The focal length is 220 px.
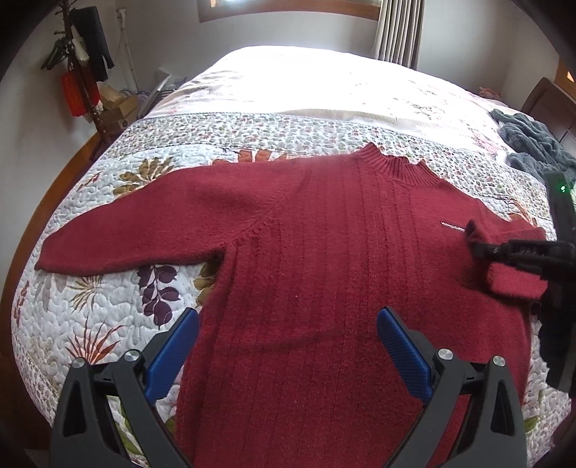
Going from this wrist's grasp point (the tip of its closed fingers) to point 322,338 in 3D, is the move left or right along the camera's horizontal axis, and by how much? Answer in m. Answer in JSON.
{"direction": "right", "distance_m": 0.031}

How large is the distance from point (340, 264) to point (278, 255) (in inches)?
2.62

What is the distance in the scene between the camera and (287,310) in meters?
0.20

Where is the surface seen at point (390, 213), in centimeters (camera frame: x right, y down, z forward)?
(13.7, -4.3, 27.2)

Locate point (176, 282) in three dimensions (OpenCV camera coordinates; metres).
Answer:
(-0.116, 0.040, 0.210)

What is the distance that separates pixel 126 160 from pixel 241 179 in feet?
0.97

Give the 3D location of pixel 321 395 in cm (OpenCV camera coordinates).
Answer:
(2.9, 13.0, 15.8)

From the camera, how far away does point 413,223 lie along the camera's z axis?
26.5cm

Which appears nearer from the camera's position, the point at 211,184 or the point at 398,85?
the point at 211,184

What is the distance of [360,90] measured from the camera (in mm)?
560

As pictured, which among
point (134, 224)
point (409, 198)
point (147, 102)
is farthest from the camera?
point (147, 102)

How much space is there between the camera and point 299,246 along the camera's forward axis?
241 millimetres

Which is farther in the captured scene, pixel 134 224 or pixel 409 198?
pixel 409 198

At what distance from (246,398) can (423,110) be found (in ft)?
2.70

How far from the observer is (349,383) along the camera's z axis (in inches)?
6.43

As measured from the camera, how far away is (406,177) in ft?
1.04

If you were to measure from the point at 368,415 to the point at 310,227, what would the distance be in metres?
0.21

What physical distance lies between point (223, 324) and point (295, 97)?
1.901ft

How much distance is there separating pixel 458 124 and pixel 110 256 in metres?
0.93

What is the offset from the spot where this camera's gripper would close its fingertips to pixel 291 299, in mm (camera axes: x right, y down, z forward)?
(4, 17, 76)

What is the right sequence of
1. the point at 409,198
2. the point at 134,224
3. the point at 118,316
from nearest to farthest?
the point at 118,316
the point at 134,224
the point at 409,198

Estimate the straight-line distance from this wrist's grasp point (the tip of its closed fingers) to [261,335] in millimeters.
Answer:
78

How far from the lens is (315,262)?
0.756 feet

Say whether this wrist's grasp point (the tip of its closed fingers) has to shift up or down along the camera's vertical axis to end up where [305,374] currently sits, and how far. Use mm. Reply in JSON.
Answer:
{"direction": "down", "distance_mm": 78}

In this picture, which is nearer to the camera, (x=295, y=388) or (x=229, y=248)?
(x=295, y=388)

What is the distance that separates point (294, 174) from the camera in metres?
0.31

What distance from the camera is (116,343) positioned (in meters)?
0.17
